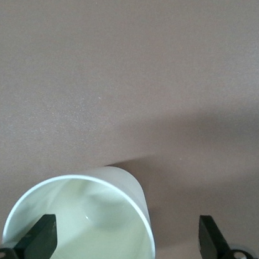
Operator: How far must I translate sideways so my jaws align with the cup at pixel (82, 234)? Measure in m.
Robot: left 0.036 metres
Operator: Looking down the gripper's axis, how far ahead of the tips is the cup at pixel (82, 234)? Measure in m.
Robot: 0.017 metres
